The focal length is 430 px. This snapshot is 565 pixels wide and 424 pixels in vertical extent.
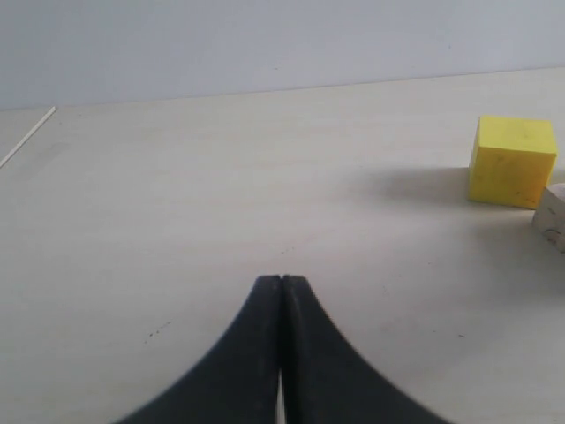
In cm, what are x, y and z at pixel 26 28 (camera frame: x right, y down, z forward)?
(-35.4, -22.7, 61.0)

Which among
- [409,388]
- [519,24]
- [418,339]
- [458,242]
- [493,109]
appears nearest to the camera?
[409,388]

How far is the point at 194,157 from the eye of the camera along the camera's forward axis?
1.707 ft

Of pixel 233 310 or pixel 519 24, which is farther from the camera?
pixel 519 24

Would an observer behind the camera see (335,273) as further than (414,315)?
Yes

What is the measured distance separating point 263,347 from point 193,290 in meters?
0.282

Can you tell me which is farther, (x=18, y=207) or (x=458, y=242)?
(x=18, y=207)

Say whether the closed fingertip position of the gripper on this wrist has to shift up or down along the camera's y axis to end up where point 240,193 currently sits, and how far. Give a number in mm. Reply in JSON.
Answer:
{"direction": "up", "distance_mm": 30}

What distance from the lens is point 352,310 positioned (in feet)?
1.053

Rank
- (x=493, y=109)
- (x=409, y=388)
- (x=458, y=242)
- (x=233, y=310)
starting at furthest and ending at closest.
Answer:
(x=493, y=109) → (x=458, y=242) → (x=233, y=310) → (x=409, y=388)

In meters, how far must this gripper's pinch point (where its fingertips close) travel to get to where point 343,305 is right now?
0.217

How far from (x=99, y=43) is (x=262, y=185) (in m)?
0.353

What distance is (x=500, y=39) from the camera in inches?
24.28

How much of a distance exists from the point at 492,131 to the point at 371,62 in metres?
0.285

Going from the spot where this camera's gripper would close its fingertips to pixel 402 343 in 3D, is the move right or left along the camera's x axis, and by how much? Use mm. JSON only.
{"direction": "right", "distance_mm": 80}

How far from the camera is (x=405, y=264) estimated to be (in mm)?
354

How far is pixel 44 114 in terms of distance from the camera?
2.161 ft

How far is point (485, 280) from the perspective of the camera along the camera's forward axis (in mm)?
334

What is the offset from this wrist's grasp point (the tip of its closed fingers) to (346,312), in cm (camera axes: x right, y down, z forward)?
(4.7, 5.6, 20.0)

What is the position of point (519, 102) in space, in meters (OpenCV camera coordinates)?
(0.306, -0.116, 0.564)

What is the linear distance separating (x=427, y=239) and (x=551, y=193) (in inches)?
3.97

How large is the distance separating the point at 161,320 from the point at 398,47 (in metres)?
0.496

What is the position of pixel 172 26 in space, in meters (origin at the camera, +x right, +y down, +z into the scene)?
(-0.150, -0.230, 0.608)

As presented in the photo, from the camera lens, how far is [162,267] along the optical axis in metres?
0.374

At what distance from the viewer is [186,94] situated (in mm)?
668

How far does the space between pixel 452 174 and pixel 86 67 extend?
527 millimetres

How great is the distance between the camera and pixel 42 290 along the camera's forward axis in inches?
14.35
